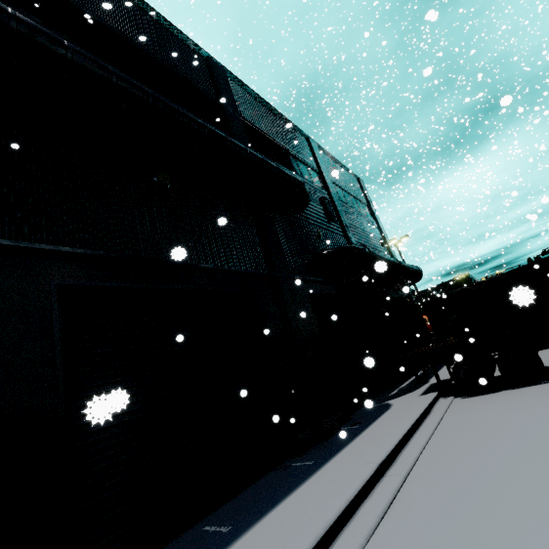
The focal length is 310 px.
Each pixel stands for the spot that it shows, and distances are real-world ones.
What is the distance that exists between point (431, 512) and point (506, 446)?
2274 mm

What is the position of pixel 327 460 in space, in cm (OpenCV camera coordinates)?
(115, 400, 681)

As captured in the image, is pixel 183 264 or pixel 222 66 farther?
pixel 222 66

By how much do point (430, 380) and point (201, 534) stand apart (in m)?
10.9

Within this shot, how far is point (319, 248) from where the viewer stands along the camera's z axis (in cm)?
1401

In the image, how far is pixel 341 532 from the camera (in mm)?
4231

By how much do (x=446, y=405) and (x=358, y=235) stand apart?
12.1 metres

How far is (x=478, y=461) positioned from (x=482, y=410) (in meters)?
3.14

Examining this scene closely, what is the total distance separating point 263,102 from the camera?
15.8m

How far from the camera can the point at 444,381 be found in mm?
11483

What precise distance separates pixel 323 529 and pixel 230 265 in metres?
6.19

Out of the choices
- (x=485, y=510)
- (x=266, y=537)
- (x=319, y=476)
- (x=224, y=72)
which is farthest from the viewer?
(x=224, y=72)

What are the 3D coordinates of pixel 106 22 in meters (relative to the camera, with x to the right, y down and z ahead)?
(-4.84, -7.30, 8.98)

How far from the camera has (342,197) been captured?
812 inches

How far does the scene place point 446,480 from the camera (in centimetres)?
492

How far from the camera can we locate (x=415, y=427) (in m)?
7.60

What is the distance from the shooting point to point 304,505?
496 centimetres

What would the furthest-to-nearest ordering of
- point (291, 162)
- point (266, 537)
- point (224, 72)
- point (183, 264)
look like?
point (291, 162)
point (224, 72)
point (183, 264)
point (266, 537)

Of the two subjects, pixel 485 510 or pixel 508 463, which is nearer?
pixel 485 510

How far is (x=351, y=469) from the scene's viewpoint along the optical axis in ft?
19.2

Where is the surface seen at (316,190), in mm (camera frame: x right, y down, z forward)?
(2254, -4569, 16789)

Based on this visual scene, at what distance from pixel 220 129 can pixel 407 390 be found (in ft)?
40.4
